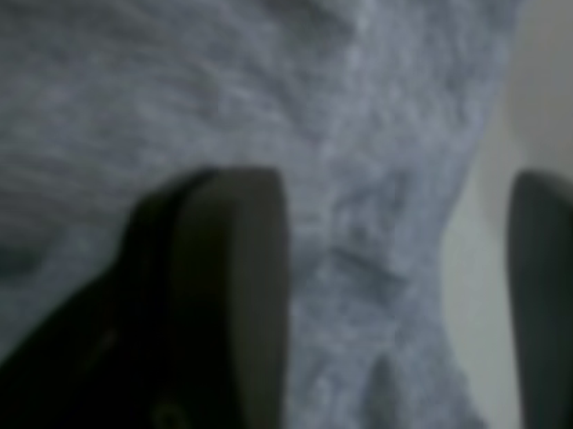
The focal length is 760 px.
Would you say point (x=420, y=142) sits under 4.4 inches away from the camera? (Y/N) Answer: N.
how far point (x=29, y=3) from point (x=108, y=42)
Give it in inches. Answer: 0.6 inches.
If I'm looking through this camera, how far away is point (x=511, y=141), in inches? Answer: 8.4 inches.
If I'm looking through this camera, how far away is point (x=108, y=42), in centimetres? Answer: 15.2 centimetres.
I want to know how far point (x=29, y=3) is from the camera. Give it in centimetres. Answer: 14.7 centimetres.
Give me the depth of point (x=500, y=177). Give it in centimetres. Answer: 21.2 centimetres.
